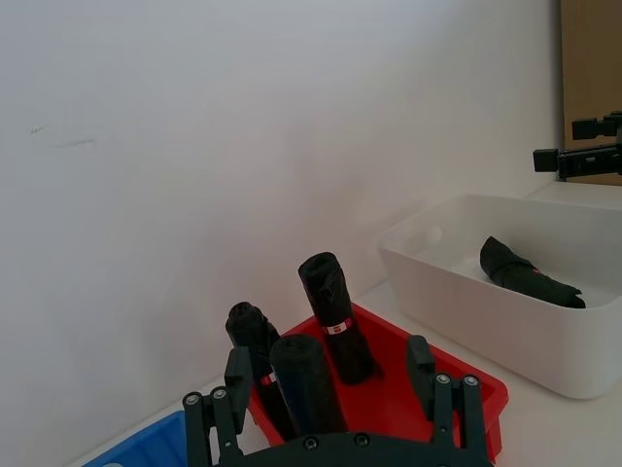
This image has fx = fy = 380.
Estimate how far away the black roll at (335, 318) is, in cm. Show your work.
True span ≈ 3.9 cm
Edge pixels: (319, 325), (353, 312)
Span in the image = √((353 - 319)² + (325 - 312)²) = 36 px
Distance = focal length × true span / span in the image = 380 × 3.9 / 36 = 41.2 cm
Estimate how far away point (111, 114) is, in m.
0.42
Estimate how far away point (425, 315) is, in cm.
49.5
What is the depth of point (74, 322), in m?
0.44
